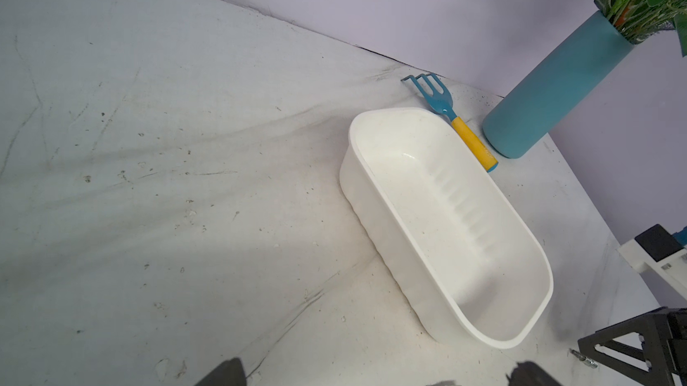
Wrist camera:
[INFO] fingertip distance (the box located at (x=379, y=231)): 0.18 m
